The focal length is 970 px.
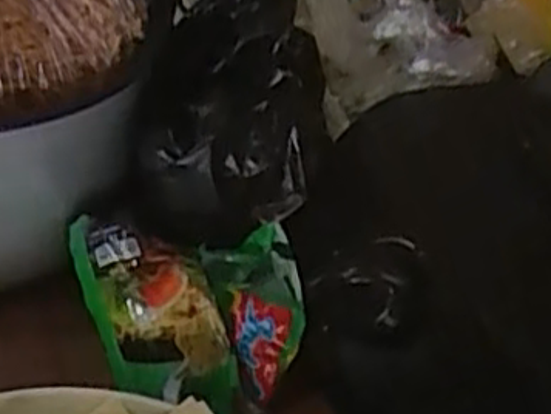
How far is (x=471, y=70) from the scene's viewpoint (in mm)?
541

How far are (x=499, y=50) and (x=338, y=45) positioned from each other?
117 mm

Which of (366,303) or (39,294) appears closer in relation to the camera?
(366,303)

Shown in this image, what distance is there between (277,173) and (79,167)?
96 millimetres

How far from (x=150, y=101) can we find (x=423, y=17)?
165mm

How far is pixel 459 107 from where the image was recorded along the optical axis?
522 mm

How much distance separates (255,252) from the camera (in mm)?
475

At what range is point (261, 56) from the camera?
0.496 m

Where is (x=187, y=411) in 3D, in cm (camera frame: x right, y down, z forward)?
(-3.8, 8.7, 40.5)

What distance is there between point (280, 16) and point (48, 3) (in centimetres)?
12.9

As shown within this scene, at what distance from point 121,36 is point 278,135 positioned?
3.52 inches

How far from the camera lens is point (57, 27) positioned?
0.429 metres

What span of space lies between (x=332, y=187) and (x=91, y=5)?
145 millimetres

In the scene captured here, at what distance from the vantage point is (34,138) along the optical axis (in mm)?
397

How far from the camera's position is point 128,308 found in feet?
1.394

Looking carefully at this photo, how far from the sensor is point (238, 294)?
44.5 cm

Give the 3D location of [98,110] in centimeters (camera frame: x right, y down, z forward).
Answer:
(-7.7, -4.2, 41.7)

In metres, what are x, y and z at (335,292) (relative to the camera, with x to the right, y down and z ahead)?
(0.026, 0.038, 0.427)

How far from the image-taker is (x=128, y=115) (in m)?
0.440
